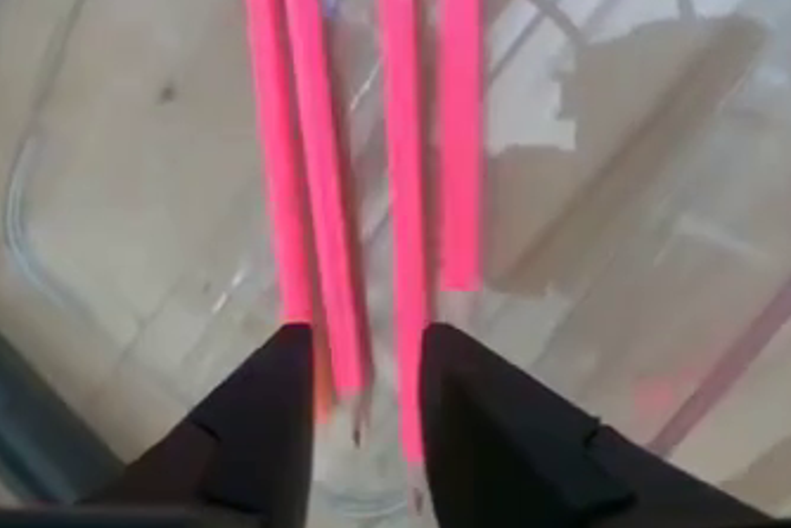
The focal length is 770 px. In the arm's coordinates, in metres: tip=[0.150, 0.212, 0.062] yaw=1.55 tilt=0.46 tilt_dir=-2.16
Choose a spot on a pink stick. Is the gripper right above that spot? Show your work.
Pink stick: at (297, 3)
Going straight down, the gripper lands at: (469, 281)
Error right in the image ≈ -0.040 m
Error up in the image ≈ 0.065 m
Image right, in the arm's axes = (cos(yaw), sin(yaw)) = (cos(1.55), sin(1.55)) = (0.021, 1.000)
Image up, in the arm's axes = (-sin(yaw), cos(yaw)) = (-1.000, 0.021)
Move = error right × image right + error up × image up = -0.040 × (0.021, 1.000) + 0.065 × (-1.000, 0.021) = (-0.066, -0.039) m
New position = tip + move = (0.150, 0.212) + (-0.066, -0.039) = (0.084, 0.173) m
Distance to move = √((-0.066)² + (-0.039)²) = 0.077 m
Lined up (within 0.02 m)? 0.077 ≥ 0.02, so no
